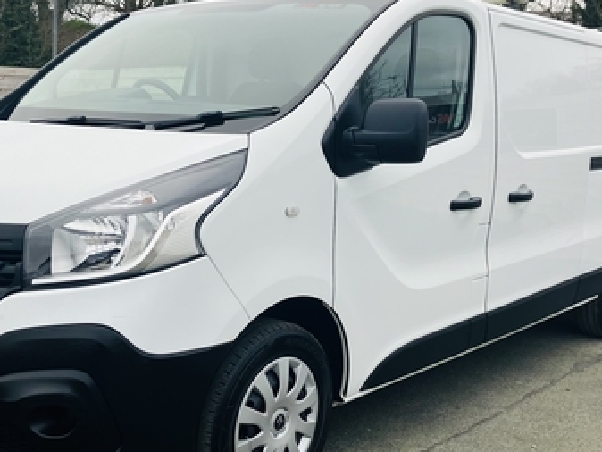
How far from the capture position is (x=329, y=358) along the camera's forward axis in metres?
3.40

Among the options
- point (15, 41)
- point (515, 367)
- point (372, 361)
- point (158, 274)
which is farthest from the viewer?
point (15, 41)

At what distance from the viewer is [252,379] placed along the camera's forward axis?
293cm

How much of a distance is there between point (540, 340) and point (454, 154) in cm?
244

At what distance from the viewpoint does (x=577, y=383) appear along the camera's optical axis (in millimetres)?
5002

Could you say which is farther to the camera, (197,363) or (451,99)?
(451,99)

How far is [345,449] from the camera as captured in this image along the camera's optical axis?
3.79 meters

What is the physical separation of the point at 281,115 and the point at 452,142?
1052 millimetres

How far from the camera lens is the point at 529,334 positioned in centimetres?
603

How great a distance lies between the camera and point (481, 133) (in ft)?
13.4

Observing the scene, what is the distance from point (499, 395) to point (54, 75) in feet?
8.96

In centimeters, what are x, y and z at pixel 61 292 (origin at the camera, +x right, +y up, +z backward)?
(-69, -19, -258)

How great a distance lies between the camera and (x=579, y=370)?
17.2 feet

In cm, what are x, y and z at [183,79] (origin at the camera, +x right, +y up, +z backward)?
(-48, 60, -367)

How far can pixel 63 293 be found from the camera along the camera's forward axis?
2.57 m

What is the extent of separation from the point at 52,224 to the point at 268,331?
2.62 feet

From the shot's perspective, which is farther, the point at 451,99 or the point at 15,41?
the point at 15,41

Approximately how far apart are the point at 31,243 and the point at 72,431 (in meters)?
0.56

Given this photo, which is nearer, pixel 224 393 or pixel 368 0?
pixel 224 393

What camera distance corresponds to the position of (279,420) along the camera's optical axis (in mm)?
3110

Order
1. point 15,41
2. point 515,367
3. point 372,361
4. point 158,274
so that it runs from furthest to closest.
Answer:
point 15,41 → point 515,367 → point 372,361 → point 158,274

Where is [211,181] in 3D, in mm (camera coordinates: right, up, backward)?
(-282, 141, -2830)

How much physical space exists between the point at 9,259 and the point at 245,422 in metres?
0.93
